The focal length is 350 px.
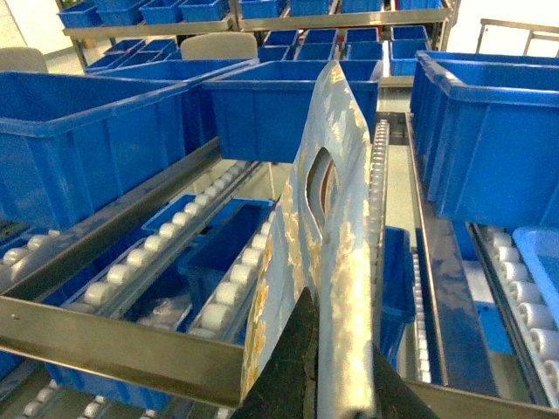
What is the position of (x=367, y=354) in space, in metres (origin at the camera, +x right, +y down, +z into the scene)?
(0.015, 0.026, 0.066)

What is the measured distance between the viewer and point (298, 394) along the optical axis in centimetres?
6.2

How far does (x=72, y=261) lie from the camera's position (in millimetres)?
464

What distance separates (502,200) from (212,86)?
0.557m

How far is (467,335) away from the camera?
29.9 centimetres

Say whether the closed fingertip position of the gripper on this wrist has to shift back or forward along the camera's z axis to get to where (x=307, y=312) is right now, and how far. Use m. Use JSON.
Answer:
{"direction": "back", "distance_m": 0.020}

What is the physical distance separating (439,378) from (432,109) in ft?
1.319

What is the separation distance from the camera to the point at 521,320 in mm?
361

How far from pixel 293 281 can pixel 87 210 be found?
1.646 ft

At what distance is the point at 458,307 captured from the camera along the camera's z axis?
1.074ft

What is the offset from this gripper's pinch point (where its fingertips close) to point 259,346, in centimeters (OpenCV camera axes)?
(-2.0, 3.2, 4.7)

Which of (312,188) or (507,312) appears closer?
(312,188)

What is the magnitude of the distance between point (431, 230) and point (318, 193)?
0.372 meters

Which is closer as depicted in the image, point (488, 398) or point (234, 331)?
point (488, 398)

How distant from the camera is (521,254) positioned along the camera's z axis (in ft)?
1.436

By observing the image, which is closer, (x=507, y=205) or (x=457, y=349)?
(x=457, y=349)

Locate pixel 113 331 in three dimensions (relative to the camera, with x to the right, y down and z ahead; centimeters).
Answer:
(-16.9, 11.4, 34.6)

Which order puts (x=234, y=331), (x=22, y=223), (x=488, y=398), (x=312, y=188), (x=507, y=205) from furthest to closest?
(x=22, y=223) > (x=507, y=205) > (x=234, y=331) > (x=488, y=398) > (x=312, y=188)

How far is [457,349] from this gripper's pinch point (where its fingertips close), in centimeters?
24.5

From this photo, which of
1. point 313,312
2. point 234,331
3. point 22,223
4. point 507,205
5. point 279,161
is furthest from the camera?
point 279,161

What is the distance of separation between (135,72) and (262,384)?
3.479 ft

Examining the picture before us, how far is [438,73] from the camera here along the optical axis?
0.464 m

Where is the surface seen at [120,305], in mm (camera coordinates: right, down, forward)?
(-197, 107, 419)

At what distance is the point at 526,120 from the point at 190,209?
1.647ft

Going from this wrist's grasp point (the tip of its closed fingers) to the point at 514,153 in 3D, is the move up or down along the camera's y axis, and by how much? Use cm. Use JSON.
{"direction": "up", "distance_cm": 9.9}

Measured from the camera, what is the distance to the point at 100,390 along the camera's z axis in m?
0.814

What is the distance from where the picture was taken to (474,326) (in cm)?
30.7
